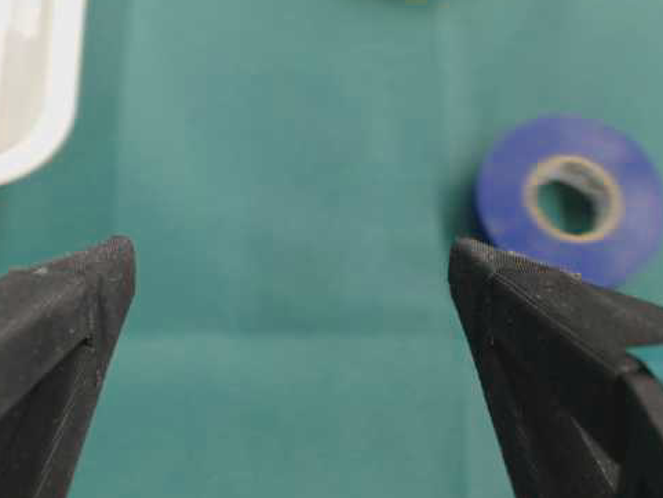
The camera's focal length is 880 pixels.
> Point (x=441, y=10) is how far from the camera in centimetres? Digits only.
39.5
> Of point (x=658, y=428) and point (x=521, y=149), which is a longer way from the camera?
point (x=521, y=149)
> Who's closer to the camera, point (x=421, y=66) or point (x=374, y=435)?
point (x=374, y=435)
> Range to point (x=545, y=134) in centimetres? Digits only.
35.6
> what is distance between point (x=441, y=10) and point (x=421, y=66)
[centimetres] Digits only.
3.2
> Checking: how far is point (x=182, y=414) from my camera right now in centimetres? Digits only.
32.2
